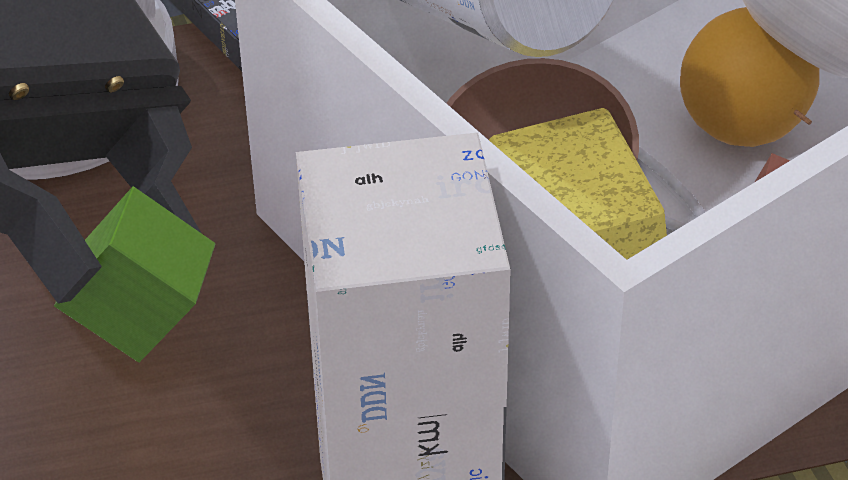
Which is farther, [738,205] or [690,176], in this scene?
[690,176]

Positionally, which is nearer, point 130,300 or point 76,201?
point 130,300

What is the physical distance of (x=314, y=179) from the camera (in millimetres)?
763

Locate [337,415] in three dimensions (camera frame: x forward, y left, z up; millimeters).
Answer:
(778, 33, -67)

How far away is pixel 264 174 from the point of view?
987 millimetres

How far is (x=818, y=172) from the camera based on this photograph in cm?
79.5

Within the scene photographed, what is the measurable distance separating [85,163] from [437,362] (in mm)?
333

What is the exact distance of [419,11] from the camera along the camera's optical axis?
0.987 m

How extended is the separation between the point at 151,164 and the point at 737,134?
53.1 cm

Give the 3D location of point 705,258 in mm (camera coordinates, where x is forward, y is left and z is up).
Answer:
(778, -107, -7)

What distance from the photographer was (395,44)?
99.1cm

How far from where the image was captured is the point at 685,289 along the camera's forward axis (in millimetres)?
782

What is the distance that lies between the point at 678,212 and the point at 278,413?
0.228 meters

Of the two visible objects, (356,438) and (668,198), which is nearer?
(356,438)

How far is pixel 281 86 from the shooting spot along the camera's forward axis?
36.26 inches

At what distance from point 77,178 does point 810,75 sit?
14.60 inches

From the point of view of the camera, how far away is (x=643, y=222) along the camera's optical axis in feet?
2.796
